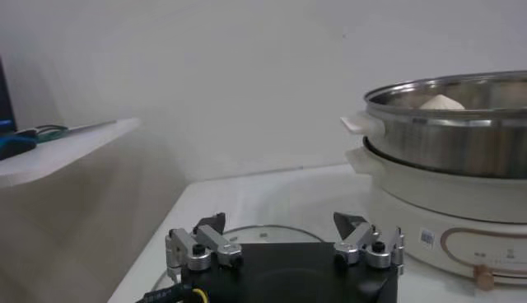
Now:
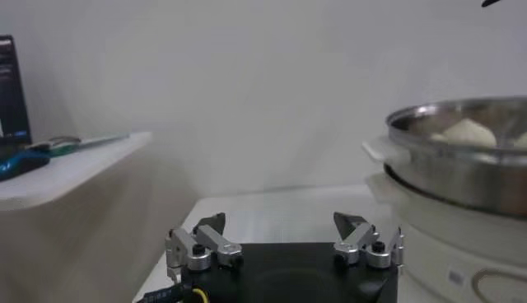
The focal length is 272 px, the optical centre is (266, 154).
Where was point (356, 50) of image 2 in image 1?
[338, 33]
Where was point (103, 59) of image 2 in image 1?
[86, 46]
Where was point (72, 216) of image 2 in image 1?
[61, 206]
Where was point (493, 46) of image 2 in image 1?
[469, 27]
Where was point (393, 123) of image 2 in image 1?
[371, 99]
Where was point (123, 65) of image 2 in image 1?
[107, 52]
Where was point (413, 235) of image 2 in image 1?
[390, 202]
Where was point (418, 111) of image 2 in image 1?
[395, 88]
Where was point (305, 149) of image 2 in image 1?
[292, 132]
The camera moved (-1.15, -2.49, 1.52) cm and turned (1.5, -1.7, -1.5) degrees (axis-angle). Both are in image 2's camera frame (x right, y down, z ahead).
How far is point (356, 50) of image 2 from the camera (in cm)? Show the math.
In image 1: (338, 33)
Lens distortion: small
Corrected for the turn = (338, 33) rotated by (-1.5, 1.7, 1.5) degrees = (349, 42)
Disparity in y = 42 - 50 = -8 px, too small to triangulate
Depth by eye ≈ 62.4 cm
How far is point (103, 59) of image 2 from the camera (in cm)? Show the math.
In image 1: (86, 46)
Lens distortion: small
Corrected for the turn = (86, 46) rotated by (-1.5, 1.7, 1.5) degrees = (102, 52)
Disparity in y = 52 - 59 = -7 px, too small to triangulate
Depth by eye ≈ 65.8 cm
